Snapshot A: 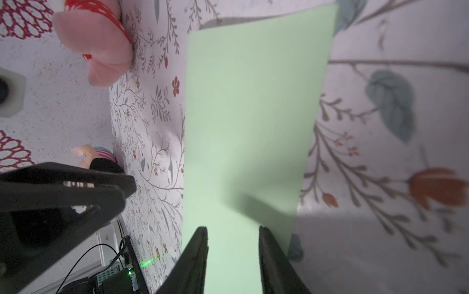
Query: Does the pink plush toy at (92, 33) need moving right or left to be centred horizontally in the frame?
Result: Right
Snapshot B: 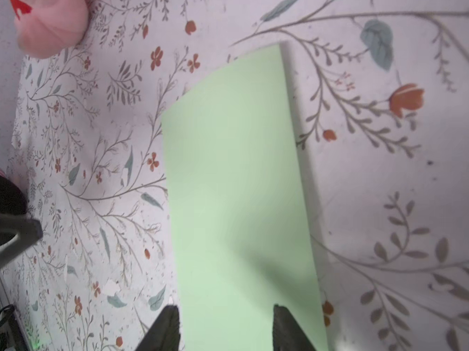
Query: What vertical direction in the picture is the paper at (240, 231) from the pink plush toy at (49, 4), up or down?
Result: Down
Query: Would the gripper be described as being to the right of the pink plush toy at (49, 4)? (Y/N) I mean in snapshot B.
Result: Y
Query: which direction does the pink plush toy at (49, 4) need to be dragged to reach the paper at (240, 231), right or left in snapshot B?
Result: Right
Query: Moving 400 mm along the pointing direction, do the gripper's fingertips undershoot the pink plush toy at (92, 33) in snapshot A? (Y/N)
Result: N
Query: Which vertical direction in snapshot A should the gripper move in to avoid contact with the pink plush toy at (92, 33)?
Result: Down
